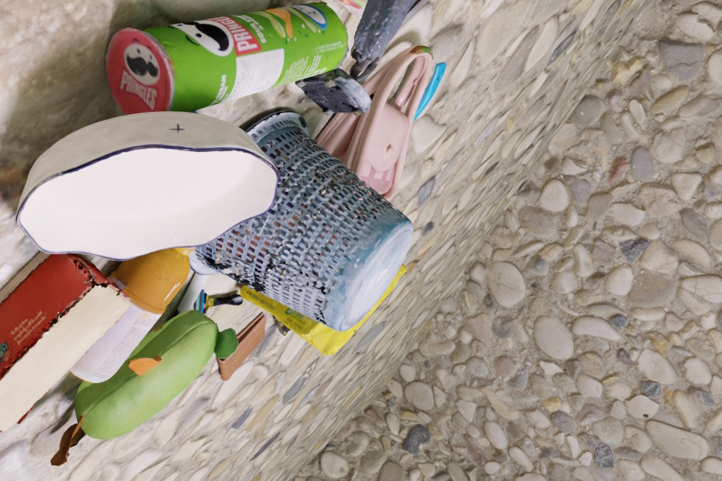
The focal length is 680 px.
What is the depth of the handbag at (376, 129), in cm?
95.4
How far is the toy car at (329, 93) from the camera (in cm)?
72.1
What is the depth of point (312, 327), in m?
0.915
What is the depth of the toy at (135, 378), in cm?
81.4
